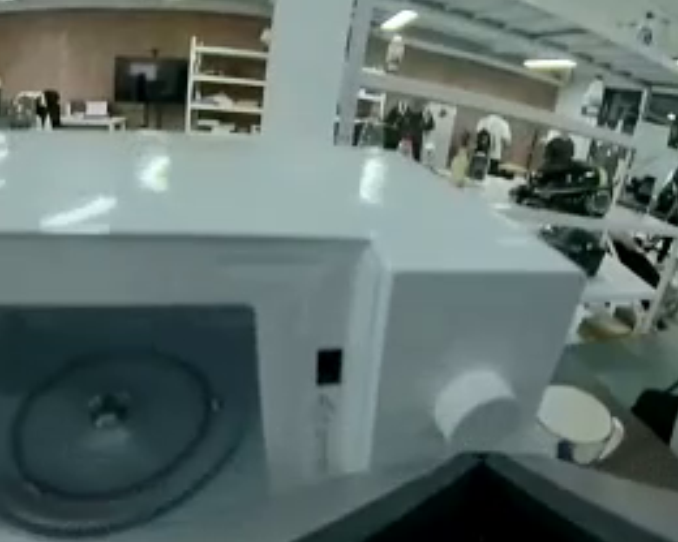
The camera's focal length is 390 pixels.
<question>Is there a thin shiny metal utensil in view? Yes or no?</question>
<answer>no</answer>
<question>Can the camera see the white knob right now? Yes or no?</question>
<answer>yes</answer>
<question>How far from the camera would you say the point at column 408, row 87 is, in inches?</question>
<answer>46.5</answer>
